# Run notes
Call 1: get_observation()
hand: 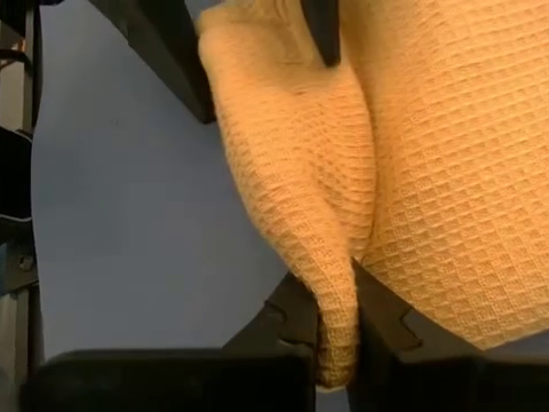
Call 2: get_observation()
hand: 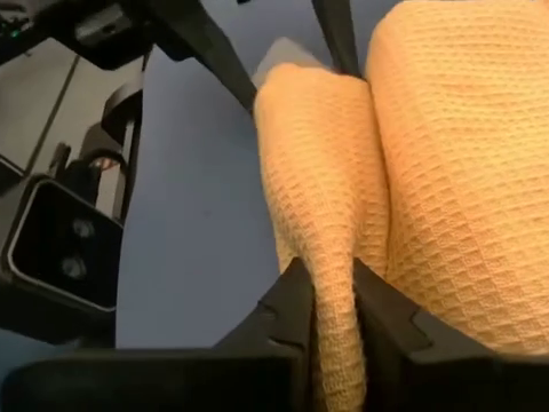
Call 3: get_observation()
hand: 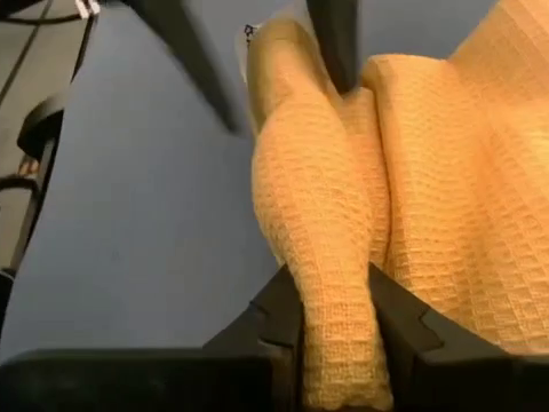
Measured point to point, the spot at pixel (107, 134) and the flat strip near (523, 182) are 17.1 centimeters apart.
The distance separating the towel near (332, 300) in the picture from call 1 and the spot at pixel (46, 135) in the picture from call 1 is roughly 16.0 centimeters.
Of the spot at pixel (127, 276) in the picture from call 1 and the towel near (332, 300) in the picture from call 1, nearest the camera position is the towel near (332, 300) in the picture from call 1.
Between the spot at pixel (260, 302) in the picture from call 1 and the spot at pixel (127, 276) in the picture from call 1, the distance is 5.4 centimeters.
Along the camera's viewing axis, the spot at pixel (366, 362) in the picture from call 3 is 7.0 centimeters out.
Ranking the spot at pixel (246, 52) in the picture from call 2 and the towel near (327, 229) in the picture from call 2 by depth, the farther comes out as the spot at pixel (246, 52) in the picture from call 2.
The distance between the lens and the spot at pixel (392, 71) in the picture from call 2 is 12.6 centimeters.
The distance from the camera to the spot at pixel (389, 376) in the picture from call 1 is 6.0 centimeters.
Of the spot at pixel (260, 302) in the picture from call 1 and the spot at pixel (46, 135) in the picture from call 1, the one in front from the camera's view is the spot at pixel (260, 302) in the picture from call 1.
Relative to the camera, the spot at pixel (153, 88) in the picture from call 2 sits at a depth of 23.8 centimeters.
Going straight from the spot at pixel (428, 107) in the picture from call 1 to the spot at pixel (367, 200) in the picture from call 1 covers 3.5 centimeters.
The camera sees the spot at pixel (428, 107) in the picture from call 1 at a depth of 11.1 centimeters.
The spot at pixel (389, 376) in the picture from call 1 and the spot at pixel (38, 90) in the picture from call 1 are 21.5 centimeters apart.
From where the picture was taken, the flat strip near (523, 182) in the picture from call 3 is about 10.3 centimeters away.
